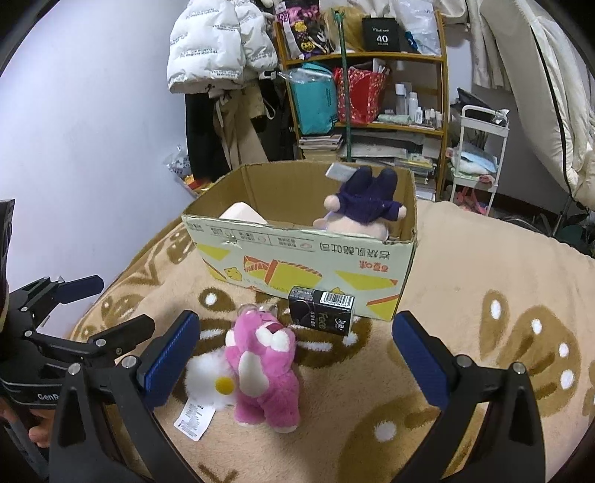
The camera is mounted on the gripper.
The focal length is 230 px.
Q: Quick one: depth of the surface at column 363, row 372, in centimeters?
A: Somewhere near 19.2 centimeters.
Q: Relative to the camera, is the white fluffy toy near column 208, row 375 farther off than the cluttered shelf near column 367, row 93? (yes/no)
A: no
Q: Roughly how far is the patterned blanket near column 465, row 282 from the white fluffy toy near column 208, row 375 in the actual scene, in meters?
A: Approximately 0.314 meters.
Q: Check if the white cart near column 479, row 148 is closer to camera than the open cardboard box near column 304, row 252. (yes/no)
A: no
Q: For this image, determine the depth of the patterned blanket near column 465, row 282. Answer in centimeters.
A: 23.7 centimeters or so.
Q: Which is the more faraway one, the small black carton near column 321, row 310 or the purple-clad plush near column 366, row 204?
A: It's the small black carton.
